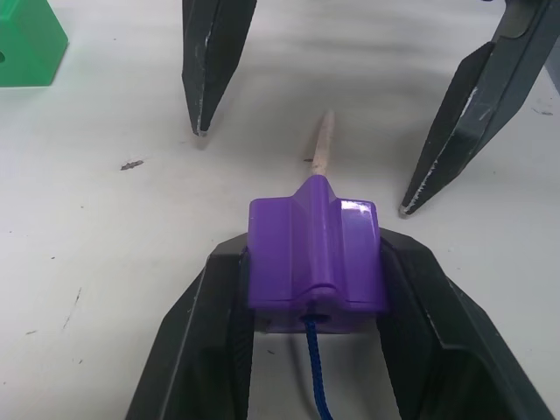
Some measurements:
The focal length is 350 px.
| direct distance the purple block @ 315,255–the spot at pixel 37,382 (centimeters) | 8 |
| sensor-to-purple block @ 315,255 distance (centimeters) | 7 |
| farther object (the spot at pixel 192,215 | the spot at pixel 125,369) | spot at pixel 192,215 |
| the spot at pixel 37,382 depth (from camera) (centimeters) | 8 |
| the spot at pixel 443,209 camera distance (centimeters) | 11 |
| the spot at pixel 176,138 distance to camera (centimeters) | 12 |
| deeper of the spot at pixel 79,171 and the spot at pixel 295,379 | spot at pixel 79,171 |
